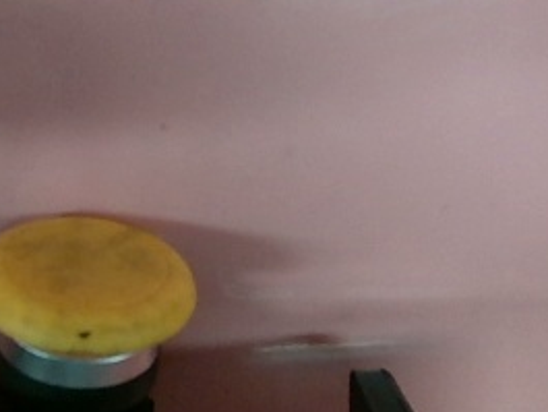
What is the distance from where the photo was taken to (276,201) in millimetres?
163

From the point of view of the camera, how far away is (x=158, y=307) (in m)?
0.146

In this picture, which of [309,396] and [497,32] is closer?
[497,32]

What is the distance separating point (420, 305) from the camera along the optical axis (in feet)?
0.571

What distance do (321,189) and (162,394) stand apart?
0.056 m

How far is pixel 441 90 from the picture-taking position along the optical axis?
0.158m

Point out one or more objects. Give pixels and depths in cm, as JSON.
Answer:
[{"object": "button", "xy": [79, 321], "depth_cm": 13.9}]

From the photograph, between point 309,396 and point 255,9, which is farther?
point 309,396

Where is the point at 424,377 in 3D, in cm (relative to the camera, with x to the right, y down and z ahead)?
(3.1, 3.6, 18.0)

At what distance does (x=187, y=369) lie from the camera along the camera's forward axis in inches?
6.83

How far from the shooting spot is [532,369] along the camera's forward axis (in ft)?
0.597

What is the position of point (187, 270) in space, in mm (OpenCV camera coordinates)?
(-17, 12, 156)

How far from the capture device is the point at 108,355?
5.58 inches

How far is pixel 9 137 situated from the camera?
5.97 inches

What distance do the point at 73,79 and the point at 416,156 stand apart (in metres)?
0.069

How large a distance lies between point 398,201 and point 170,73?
52 mm

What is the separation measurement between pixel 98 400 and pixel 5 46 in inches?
2.66
